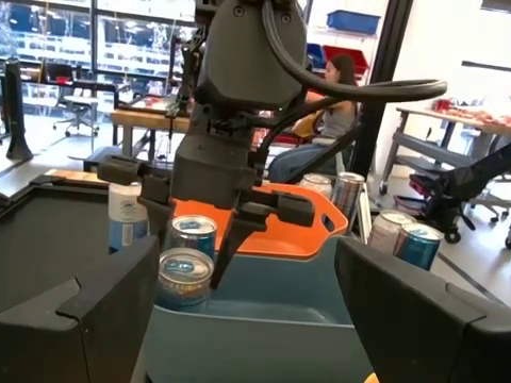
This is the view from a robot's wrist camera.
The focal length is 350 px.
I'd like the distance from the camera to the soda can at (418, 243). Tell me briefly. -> Approximately 46.4 centimeters.
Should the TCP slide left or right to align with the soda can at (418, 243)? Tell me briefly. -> Going by the photo, right.
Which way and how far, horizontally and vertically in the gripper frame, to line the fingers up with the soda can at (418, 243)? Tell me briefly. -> Go 26.2 centimeters to the right and 16.4 centimeters down.
